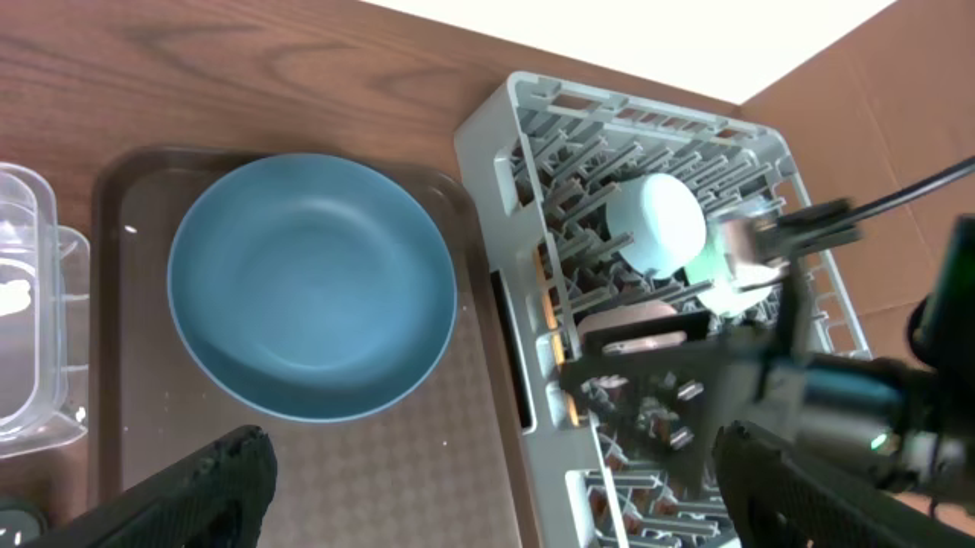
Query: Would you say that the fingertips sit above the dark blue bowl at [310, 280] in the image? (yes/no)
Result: No
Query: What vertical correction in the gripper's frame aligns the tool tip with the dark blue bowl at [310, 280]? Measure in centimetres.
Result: 10.6 cm down
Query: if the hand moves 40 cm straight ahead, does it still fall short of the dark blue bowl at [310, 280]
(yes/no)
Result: No
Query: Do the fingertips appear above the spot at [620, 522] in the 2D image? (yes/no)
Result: Yes
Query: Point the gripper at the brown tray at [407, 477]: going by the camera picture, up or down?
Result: Down
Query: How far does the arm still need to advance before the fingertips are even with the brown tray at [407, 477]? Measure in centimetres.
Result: ~20.8 cm
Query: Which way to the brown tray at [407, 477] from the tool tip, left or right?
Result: Left
